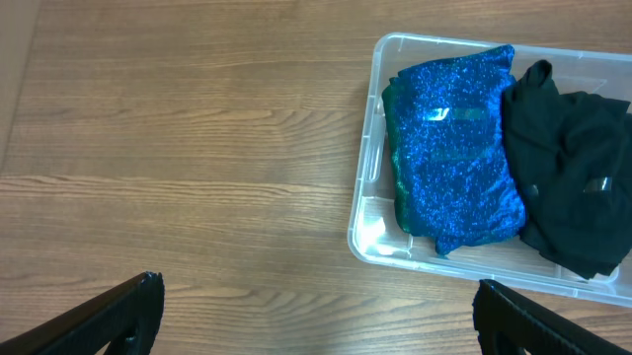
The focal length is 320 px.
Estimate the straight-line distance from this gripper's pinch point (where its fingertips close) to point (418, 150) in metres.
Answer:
0.31

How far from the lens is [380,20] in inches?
21.49

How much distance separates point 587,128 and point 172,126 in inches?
22.66

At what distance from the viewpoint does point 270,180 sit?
51.0cm

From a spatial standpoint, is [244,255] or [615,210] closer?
[615,210]

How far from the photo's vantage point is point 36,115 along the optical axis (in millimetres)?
575

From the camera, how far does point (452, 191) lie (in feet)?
1.22

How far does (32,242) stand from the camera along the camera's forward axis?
0.53 m

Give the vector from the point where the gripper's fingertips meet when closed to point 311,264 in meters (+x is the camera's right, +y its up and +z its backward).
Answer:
(-0.010, -0.095, -0.384)

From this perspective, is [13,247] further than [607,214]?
Yes

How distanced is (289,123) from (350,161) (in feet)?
0.38

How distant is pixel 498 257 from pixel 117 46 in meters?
0.74

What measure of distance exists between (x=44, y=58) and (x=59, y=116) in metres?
0.13

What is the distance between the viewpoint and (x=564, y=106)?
1.129 feet

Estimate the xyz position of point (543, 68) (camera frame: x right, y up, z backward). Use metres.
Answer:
(0.268, 0.131, -0.379)

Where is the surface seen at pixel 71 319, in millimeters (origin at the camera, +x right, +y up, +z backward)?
(-50, -29, -65)

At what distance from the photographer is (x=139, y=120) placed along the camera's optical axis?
21.77 inches

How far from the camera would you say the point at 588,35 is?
0.51 metres

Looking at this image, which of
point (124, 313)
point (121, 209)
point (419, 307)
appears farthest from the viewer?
point (121, 209)

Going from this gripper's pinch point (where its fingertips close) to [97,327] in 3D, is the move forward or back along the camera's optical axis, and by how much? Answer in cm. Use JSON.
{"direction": "back", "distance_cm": 2.7}

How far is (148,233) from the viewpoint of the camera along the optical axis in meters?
0.51

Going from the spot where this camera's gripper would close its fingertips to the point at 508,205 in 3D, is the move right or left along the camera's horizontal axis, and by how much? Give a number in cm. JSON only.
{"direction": "right", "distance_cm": 21.7}

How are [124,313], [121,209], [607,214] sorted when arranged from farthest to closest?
[121,209] > [607,214] > [124,313]

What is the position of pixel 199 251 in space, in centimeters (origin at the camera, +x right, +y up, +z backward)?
(-18.5, -11.5, -49.8)

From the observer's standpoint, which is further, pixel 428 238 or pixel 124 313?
pixel 428 238

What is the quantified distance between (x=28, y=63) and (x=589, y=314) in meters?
1.01

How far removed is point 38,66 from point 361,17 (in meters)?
0.61
